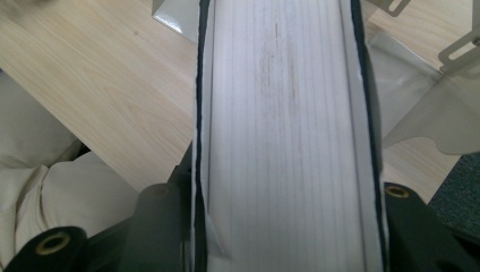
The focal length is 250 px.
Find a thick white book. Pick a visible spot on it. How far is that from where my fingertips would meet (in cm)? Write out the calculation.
Where the fingertips would meet: at (259, 150), depth ≈ 11.2 cm
Thick white book: at (286, 186), depth ≈ 6.5 cm
Ahead = object depth − fingertip depth = 6.5 − 11.2 = -4.7 cm
Right of the fingertips ≈ 0.4 cm
Down from the fingertips ≈ 0.7 cm
Straight-line distance = √(ahead² + right² + down²) = √((-4.7)² + 0.4² + 0.7²) = 4.8 cm
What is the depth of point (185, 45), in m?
0.31
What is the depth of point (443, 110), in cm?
24.4
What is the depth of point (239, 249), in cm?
6.4
